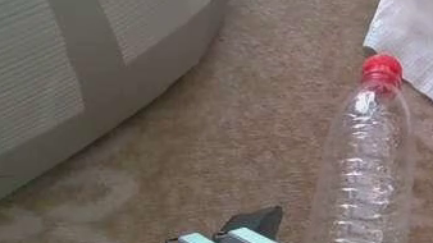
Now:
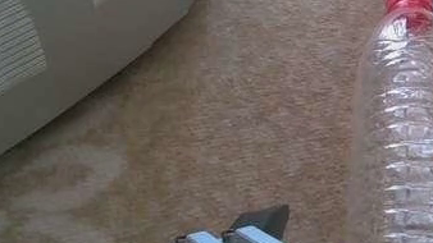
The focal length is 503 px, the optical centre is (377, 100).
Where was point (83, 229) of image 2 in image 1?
[100, 239]
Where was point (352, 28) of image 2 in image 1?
[335, 85]
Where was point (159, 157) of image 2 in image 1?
[164, 185]
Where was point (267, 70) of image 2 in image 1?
[259, 117]
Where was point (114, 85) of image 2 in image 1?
[133, 117]
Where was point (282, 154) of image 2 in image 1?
[262, 191]
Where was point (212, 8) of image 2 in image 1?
[219, 54]
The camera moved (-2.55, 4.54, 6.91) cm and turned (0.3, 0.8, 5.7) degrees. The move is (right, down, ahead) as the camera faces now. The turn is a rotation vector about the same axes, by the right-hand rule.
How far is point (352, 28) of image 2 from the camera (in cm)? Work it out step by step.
Match in image 1: (335, 85)
Lens distortion: small
Without the rotation = (335, 85) rotated by (-0.3, -0.8, -5.7) degrees = (327, 92)
Shift in y = 92 − 28 = 64 px
Pixels from centre = 92 − 100 = -8 px
Depth = (focal length × move down − pixels from centre × move ahead) ÷ shift = (503 × 4.54 − (-8) × 6.91) ÷ 64 = (2283.62 − (-55.28)) ÷ 64 = 2338.9 ÷ 64 = 36.5 cm
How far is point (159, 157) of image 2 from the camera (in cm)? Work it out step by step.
Match in image 1: (164, 185)
Lens distortion: small
Without the rotation = (164, 185) rotated by (-0.3, -0.8, -5.7) degrees = (165, 209)
Shift in y = 209 − 157 = 52 px
Pixels from centre = 209 − 100 = 109 px
Depth = (focal length × move down − pixels from centre × move ahead) ÷ shift = (503 × 4.54 − 109 × 6.91) ÷ 52 = (2283.62 − 753.19) ÷ 52 = 1530.43 ÷ 52 = 29.4 cm
